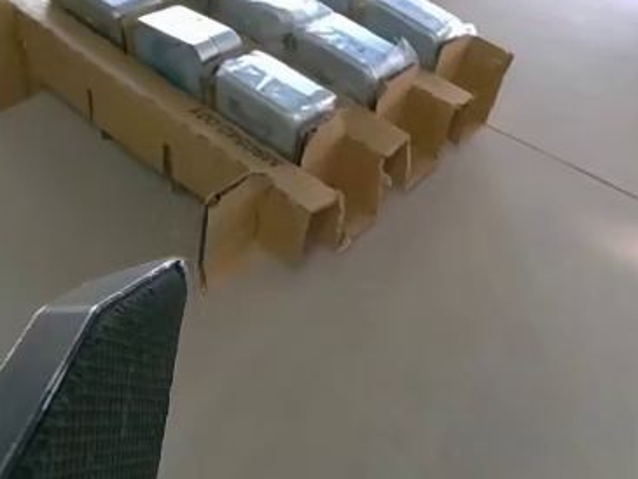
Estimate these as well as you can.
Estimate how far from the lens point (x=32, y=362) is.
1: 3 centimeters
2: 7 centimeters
2: 7 centimeters
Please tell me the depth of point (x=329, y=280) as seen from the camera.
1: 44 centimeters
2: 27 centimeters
2: 27 centimeters
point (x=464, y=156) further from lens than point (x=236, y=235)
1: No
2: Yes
2: Yes
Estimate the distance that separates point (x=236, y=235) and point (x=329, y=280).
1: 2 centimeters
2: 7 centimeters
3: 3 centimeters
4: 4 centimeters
4: 4 centimeters
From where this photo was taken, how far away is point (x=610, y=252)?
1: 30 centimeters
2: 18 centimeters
1: 30 centimeters
